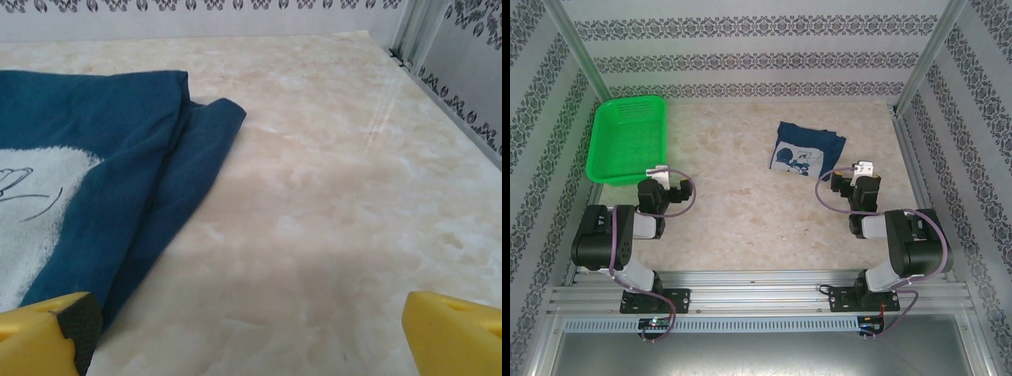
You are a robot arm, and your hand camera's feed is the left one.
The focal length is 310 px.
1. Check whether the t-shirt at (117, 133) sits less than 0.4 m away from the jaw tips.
Yes.
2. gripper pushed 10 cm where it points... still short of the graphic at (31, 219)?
No.
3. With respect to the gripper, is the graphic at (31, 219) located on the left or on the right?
Left.
